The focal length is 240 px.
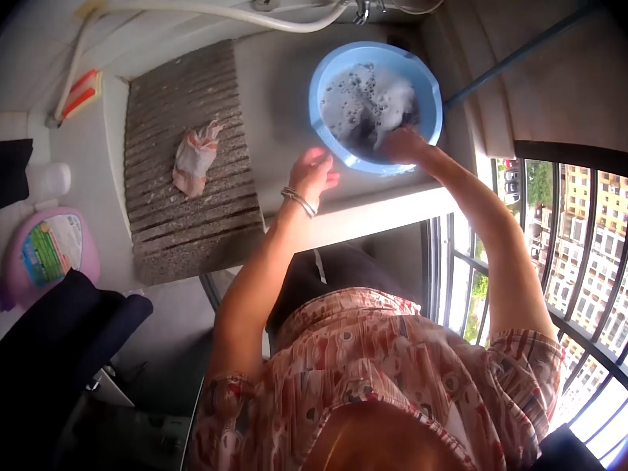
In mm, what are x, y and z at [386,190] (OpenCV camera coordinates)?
(163, -102, 523)

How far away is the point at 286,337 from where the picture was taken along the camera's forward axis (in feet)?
1.286

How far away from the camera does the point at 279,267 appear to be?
33.0cm

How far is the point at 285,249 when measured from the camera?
0.333 m

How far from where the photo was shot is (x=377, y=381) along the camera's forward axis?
6.50 inches

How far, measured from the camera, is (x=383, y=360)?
0.667 feet

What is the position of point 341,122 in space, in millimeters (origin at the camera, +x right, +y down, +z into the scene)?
(57, -234, 463)

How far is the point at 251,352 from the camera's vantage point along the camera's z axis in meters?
0.258

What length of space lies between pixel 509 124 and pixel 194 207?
2.039 feet

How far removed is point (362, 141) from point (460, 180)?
0.732 feet

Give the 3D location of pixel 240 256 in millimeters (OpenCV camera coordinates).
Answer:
(-123, 36, 394)

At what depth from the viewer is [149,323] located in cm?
129.4

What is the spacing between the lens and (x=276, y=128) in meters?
0.487

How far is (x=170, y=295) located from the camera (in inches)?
51.37
